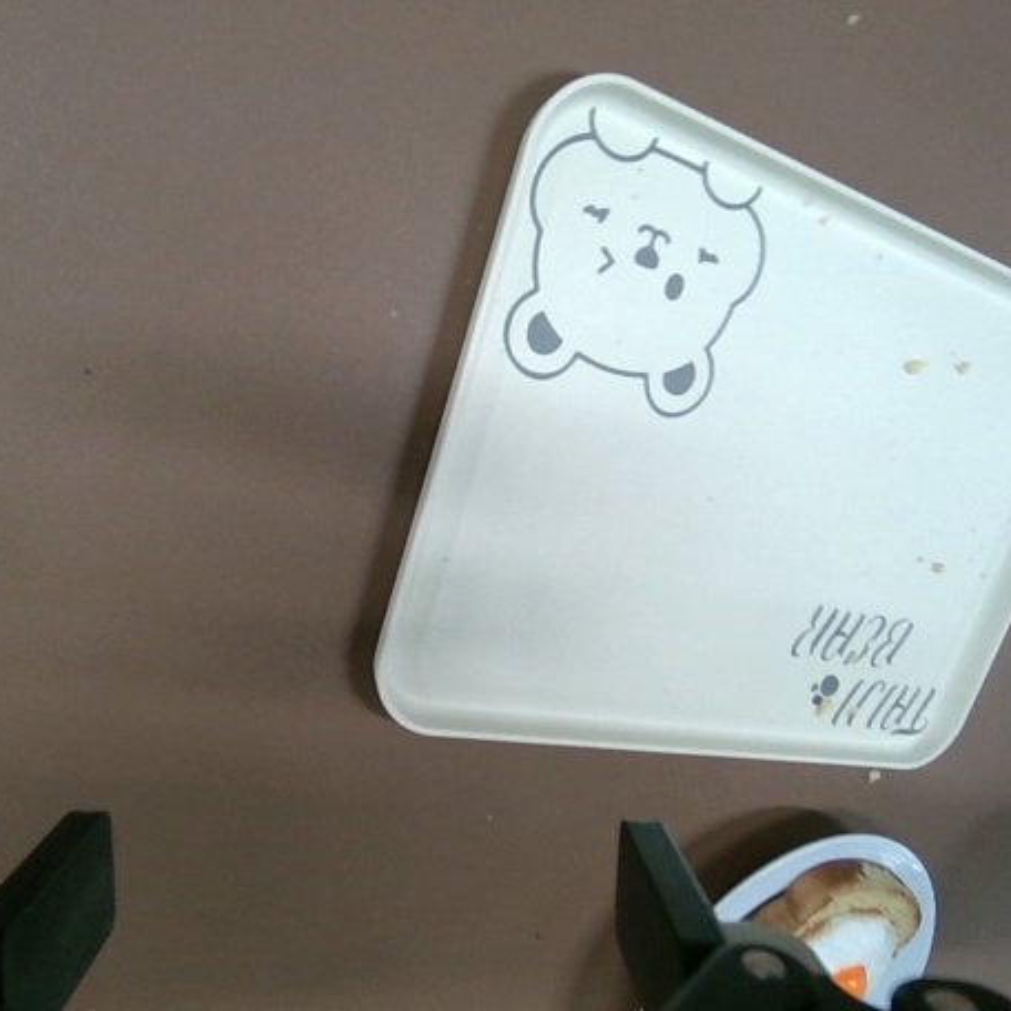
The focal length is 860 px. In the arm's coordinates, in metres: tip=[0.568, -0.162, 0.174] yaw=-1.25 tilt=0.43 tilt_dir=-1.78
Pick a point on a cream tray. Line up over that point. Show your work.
Cream tray: at (750, 557)
Where the gripper would land: (220, 579)
Offset right in the image: about 0.250 m
Offset up in the image: about -0.023 m, ignoring height (the point only appears above the landing spot because of the viewpoint)
Image right, in the arm's axes = (cos(yaw), sin(yaw)) = (cos(-1.25), sin(-1.25)) = (0.315, -0.949)
Image up, in the arm's axes = (-sin(yaw), cos(yaw)) = (0.949, 0.315)
Move = offset right * image right + offset up * image up = 0.250 * (0.315, -0.949) + (-0.023) * (0.949, 0.315) = (0.057, -0.244) m
Goal = tip + move = (0.568, -0.162) + (0.057, -0.244) = (0.625, -0.406) m
Distance to move = sqrt(0.057^2 + (-0.244)^2) = 0.251 m
Lined up to begin with (within 0.02 m)? 0.251 >= 0.02, so no
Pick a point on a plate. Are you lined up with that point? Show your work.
Plate: at (812, 856)
Where the gripper would land: (220, 579)
Offset right in the image: about 0.290 m
Offset up in the image: about -0.189 m
Image right, in the arm's axes = (cos(yaw), sin(yaw)) = (cos(-1.25), sin(-1.25)) = (0.315, -0.949)
Image up, in the arm's axes = (-sin(yaw), cos(yaw)) = (0.949, 0.315)
Move = offset right * image right + offset up * image up = 0.290 * (0.315, -0.949) + (-0.189) * (0.949, 0.315) = (-0.088, -0.335) m
Goal = tip + move = (0.568, -0.162) + (-0.088, -0.335) = (0.480, -0.497) m
Distance to move = sqrt((-0.088)^2 + (-0.335)^2) = 0.346 m
Lined up (within 0.02 m)? 0.346 >= 0.02, so no
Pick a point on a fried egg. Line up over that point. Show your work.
Fried egg: at (848, 923)
Where the gripper would land: (220, 579)
Offset right in the image: about 0.304 m
Offset up in the image: about -0.223 m
Image right, in the arm's axes = (cos(yaw), sin(yaw)) = (cos(-1.25), sin(-1.25)) = (0.315, -0.949)
Image up, in the arm's axes = (-sin(yaw), cos(yaw)) = (0.949, 0.315)
Move = offset right * image right + offset up * image up = 0.304 * (0.315, -0.949) + (-0.223) * (0.949, 0.315) = (-0.116, -0.359) m
Goal = tip + move = (0.568, -0.162) + (-0.116, -0.359) = (0.452, -0.521) m
Distance to move = sqrt((-0.116)^2 + (-0.359)^2) = 0.377 m
Lined up to begin with (within 0.02 m)? 0.377 >= 0.02, so no
